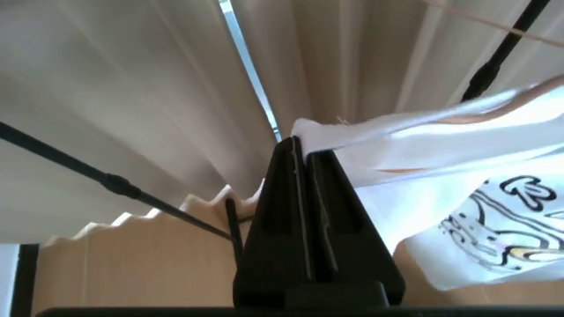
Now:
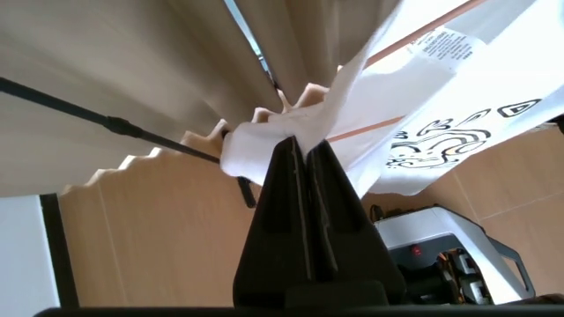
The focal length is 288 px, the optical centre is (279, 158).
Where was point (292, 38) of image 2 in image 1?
[308, 114]
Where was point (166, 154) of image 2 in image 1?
[164, 217]
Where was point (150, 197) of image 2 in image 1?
[137, 260]
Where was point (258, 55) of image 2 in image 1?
[273, 127]
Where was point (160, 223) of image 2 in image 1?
[143, 291]
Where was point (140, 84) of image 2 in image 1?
[150, 143]
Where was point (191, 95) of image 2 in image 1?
[200, 158]
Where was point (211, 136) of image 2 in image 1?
[215, 202]
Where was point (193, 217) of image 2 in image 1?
[180, 290]
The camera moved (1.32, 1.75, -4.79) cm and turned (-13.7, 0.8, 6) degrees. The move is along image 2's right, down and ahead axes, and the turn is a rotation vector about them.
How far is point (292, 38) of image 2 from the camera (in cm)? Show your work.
In image 1: (308, 114)
Lens distortion: small
Corrected for the turn = (308, 114) rotated by (13.7, -0.8, -6) degrees = (297, 37)
Shift in x = 297 - 292 = 5 px, too small to triangulate
Depth ~ 90.7 cm
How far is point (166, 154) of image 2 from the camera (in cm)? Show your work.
In image 1: (164, 217)
Lens distortion: small
Corrected for the turn = (164, 217) rotated by (13.7, -0.8, -6) degrees = (165, 159)
Shift in y = 159 - 154 = 5 px, too small to triangulate
Depth ~ 146.8 cm
